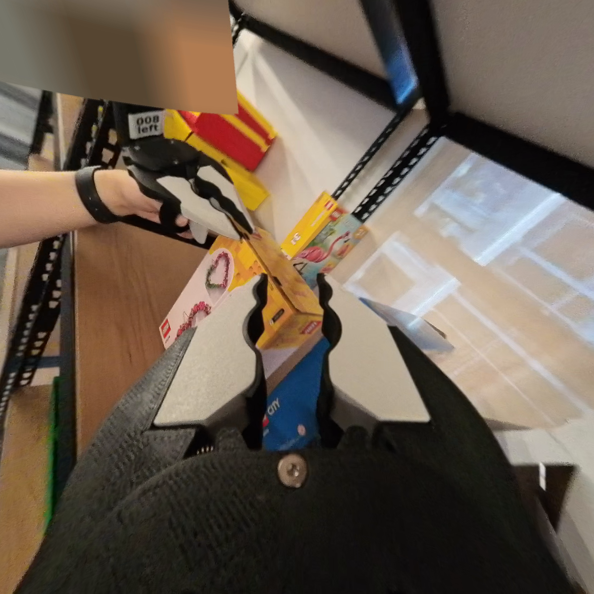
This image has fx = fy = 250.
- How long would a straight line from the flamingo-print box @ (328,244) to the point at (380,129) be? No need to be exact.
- roughly 410 millimetres
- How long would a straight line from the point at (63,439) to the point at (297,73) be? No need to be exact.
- roughly 1354 millimetres
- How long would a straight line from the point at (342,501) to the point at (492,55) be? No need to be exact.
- roughly 656 millimetres
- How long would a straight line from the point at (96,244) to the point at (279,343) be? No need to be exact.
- roughly 342 millimetres
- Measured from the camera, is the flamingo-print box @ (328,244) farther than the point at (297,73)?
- nope
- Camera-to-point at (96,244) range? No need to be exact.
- roughly 376 millimetres
